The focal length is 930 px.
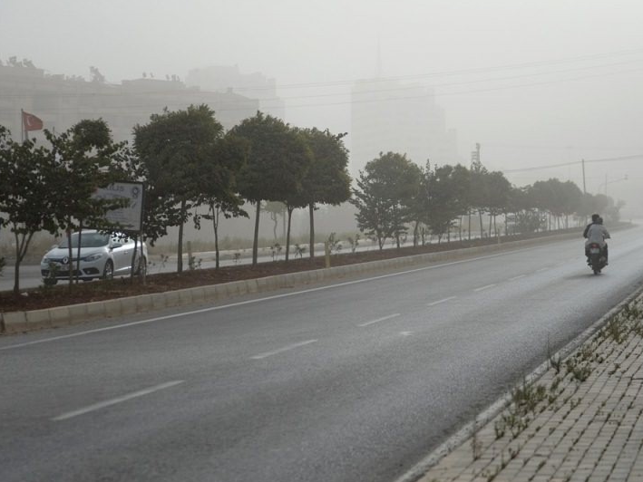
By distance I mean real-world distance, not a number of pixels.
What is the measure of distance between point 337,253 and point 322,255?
1.03m

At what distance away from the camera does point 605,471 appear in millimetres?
5610

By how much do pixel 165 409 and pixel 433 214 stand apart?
39.7 m

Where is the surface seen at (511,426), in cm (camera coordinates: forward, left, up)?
(706, -144, -141)

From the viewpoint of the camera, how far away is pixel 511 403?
27.1ft

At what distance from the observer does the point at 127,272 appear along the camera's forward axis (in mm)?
26624

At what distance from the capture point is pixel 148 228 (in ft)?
75.5

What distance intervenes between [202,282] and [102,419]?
1533cm

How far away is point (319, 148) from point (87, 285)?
14.4 meters

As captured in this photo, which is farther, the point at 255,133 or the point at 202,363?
the point at 255,133

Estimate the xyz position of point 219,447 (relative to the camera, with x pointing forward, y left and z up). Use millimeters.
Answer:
(6677, 721, -1467)

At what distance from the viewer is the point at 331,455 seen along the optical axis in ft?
21.2

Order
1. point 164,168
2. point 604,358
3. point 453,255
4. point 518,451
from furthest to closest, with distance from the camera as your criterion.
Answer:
point 453,255
point 164,168
point 604,358
point 518,451

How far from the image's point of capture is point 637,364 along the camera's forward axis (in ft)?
33.3

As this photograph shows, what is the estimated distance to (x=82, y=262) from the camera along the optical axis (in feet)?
82.3

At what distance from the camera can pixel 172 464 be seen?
6179mm

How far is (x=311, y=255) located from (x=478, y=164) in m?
31.1

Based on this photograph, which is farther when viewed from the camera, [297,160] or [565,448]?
[297,160]

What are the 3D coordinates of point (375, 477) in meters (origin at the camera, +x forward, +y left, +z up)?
(5.92, -0.34, -1.50)

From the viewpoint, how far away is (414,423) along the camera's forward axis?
7.61 metres

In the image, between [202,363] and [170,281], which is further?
[170,281]

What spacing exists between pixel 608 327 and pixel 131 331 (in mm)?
7151

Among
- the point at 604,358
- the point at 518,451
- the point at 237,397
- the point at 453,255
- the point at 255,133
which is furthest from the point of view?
the point at 453,255
